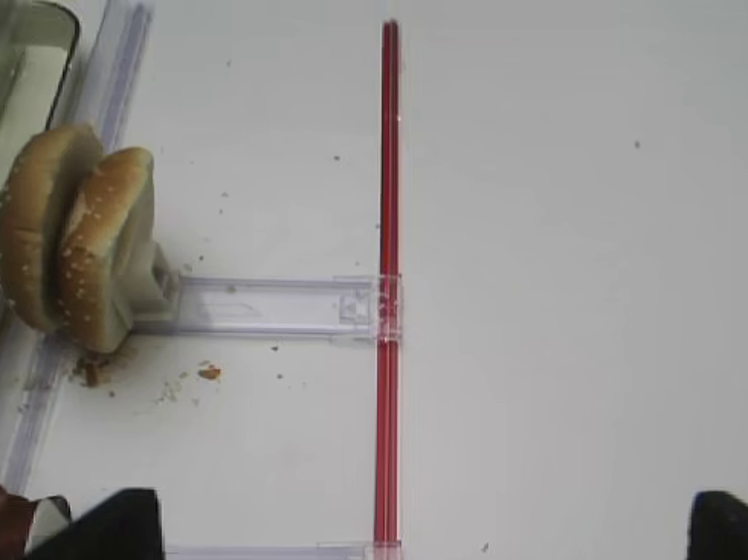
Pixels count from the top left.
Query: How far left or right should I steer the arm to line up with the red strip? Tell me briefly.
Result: From here, 1.8cm left.
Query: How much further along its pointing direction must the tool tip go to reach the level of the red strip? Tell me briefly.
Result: It's 23.0cm.
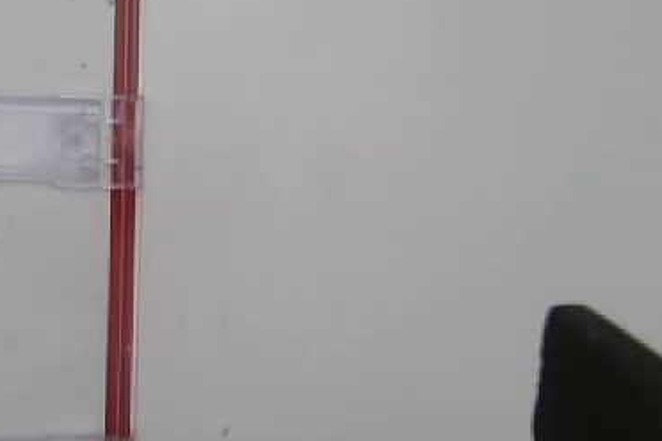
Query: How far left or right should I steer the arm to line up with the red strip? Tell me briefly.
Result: From here, 4.7cm left.
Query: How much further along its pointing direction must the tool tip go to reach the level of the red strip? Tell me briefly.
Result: It's 19.8cm.
